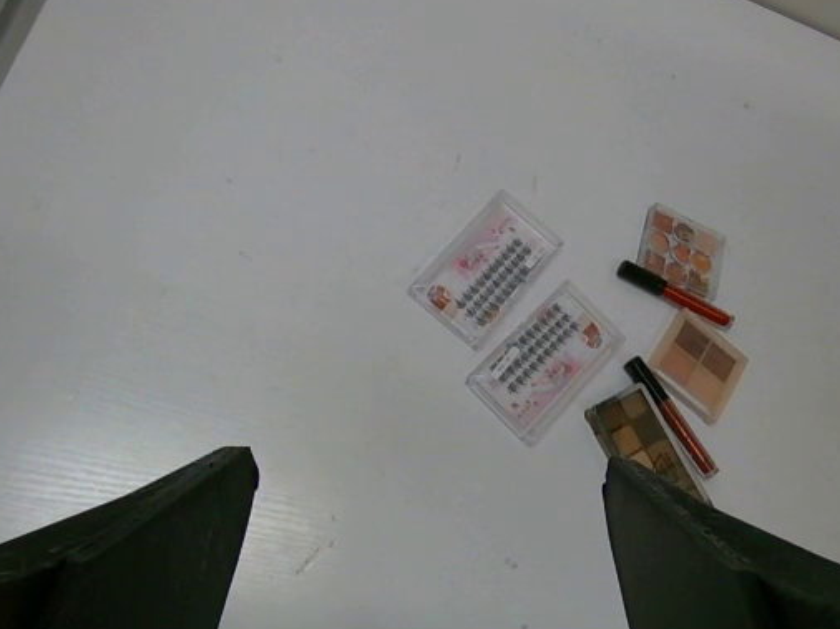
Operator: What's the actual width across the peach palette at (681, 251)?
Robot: I'd put it at 7 centimetres.
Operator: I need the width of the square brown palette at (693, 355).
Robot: Just about 7 centimetres.
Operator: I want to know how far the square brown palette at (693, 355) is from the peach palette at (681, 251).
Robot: Looks like 9 centimetres.
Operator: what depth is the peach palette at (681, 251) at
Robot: 54 centimetres, roughly.
